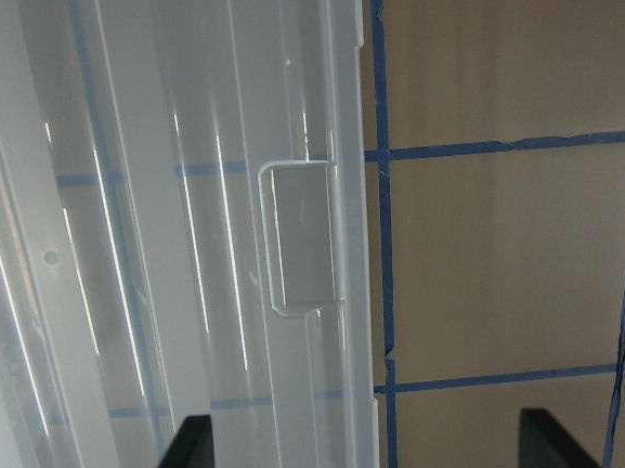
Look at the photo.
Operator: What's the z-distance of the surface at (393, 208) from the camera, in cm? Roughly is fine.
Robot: ~46 centimeters
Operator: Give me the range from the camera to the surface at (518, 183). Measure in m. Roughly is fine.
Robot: ~0.45 meters
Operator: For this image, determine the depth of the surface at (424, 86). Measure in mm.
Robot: ~428 millimeters
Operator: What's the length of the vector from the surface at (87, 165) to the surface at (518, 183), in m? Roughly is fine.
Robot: ~0.38 meters
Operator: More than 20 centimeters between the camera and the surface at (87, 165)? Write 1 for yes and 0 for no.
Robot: 1
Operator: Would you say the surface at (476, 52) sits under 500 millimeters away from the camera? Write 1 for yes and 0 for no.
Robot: 1
